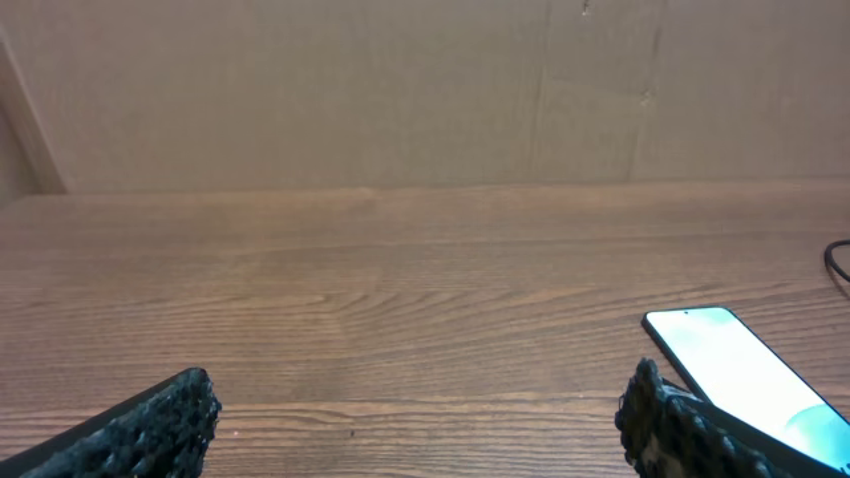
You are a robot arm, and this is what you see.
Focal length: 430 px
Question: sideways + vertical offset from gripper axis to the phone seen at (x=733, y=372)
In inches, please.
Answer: right 8.7 inches, then down 5.8 inches

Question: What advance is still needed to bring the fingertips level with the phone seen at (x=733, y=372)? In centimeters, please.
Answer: 16.2 centimeters

